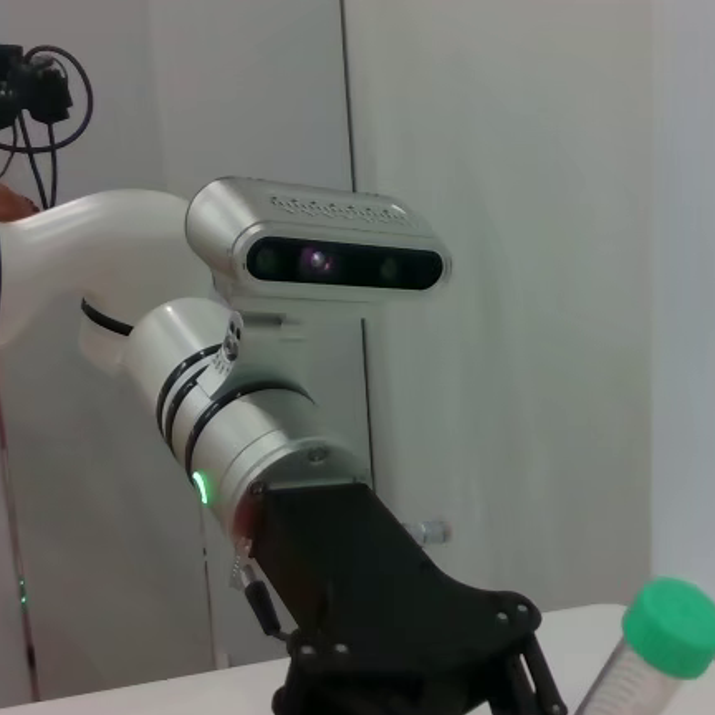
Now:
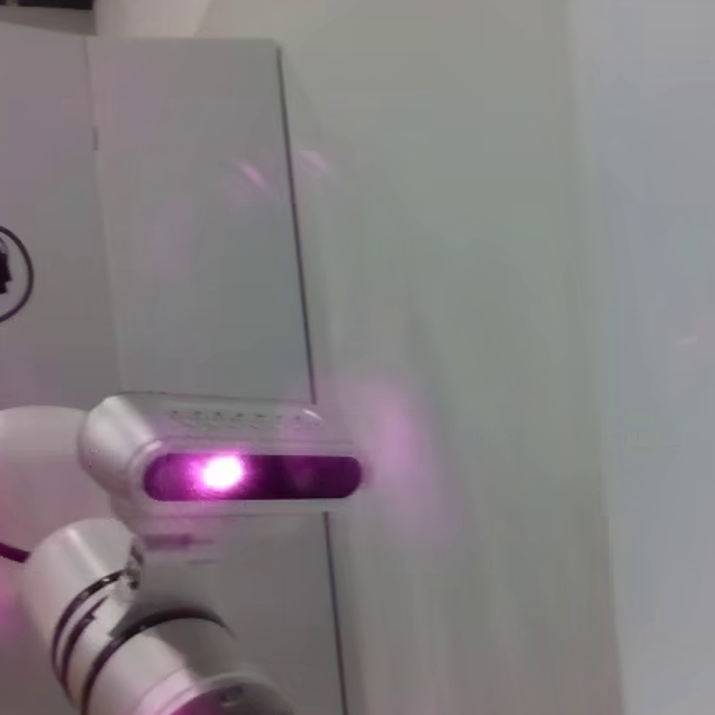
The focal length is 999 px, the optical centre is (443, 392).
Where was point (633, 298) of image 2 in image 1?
[691, 147]
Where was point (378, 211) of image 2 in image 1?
[430, 59]
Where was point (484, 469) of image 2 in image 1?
[526, 326]
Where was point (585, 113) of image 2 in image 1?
out of view
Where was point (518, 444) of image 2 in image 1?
[562, 302]
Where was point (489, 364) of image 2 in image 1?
[536, 221]
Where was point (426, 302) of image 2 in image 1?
[475, 156]
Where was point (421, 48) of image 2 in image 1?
out of view
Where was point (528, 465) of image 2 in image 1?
[571, 323]
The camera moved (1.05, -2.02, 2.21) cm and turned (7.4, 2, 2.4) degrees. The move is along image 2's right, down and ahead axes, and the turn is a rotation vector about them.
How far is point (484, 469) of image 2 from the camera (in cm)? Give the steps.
Match in image 1: (526, 326)
Lens distortion: small
Without the rotation = (526, 326) rotated by (-7.4, -2, -2.4) degrees = (491, 453)
Disparity in y = 453 − 469 = -16 px
Pixels from centre = 453 − 392 = 61 px
Depth = (focal length × move down − pixels from centre × move ahead) ÷ disparity = (999 × (-2.02) − 61 × 2.21) ÷ (-16) = (-2017.98 − 134.81) ÷ (-16) = -2152.79 ÷ (-16) = 134.5 cm
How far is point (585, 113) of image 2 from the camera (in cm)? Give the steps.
Match in image 1: out of view, so can't triangulate
Depth ≈ 77.3 cm
